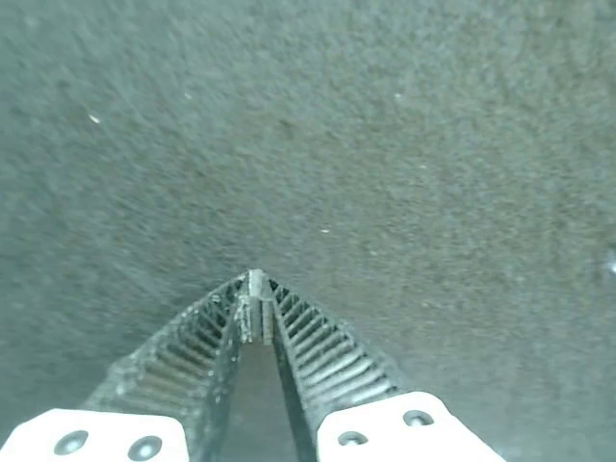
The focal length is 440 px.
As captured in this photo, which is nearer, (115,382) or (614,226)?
(115,382)

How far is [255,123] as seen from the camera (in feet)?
0.494

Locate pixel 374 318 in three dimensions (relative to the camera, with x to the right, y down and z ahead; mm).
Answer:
(30, 36, 168)

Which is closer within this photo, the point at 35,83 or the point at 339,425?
the point at 339,425

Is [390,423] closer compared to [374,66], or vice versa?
[390,423]

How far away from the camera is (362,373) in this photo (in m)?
0.090

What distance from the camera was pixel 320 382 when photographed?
0.089 m

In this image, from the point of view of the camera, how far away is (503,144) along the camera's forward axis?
0.536 ft

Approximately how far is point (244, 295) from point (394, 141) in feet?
0.260

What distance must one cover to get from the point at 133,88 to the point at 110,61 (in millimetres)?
10

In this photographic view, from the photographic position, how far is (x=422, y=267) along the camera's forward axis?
0.167 m

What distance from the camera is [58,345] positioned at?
0.497 ft

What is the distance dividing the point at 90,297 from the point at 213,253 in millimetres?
44

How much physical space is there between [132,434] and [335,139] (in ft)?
0.371

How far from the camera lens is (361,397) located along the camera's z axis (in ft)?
0.283

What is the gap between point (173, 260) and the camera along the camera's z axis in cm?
15.2

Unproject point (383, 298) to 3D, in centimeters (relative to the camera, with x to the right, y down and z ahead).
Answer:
(3.3, 2.9, 16.6)

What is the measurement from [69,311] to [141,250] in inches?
1.26

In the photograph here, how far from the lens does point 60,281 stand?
0.488ft

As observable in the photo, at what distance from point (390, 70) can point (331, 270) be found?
7.4cm

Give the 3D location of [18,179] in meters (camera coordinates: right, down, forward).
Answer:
(-0.091, -0.014, 0.144)
